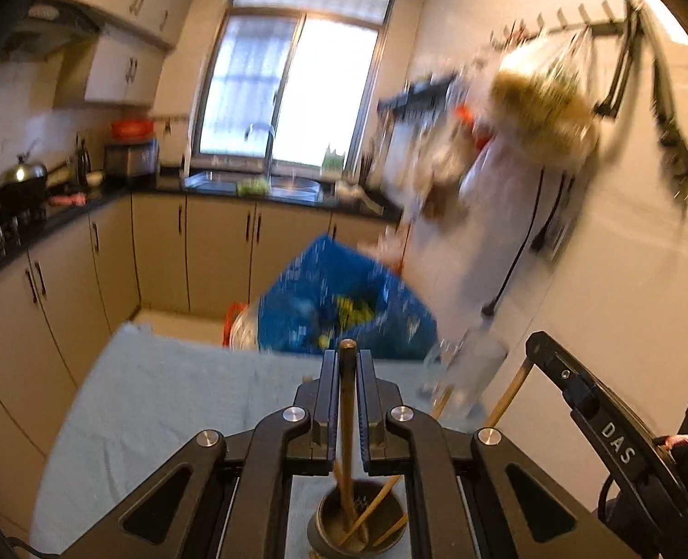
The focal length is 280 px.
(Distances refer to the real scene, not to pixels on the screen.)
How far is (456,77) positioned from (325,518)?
40.32 inches

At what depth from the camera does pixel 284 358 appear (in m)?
0.481

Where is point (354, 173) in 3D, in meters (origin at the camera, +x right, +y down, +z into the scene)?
(0.070, -0.704, 1.769)

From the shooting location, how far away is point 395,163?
1473 millimetres

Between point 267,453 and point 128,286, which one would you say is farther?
point 128,286

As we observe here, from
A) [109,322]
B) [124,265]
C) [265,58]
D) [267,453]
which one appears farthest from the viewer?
[265,58]

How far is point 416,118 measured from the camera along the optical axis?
1229mm

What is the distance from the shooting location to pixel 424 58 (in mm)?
1221

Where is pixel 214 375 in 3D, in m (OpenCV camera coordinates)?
(-0.210, 0.155, 0.402)

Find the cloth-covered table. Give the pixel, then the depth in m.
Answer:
(167, 393), 0.341 m

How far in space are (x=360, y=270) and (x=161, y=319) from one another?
52.68 inches

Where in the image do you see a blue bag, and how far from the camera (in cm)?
[341, 301], 80.4 cm

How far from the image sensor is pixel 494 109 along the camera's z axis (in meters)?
0.393

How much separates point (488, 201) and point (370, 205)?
91.2 cm

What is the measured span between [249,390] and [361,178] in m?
1.582

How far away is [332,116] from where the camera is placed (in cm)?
167.8

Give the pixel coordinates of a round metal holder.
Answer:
[361, 525]

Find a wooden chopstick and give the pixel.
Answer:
(347,420)

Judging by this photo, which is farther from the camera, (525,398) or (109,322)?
(109,322)

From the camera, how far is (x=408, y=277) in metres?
1.201

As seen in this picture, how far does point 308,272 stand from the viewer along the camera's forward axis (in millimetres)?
706
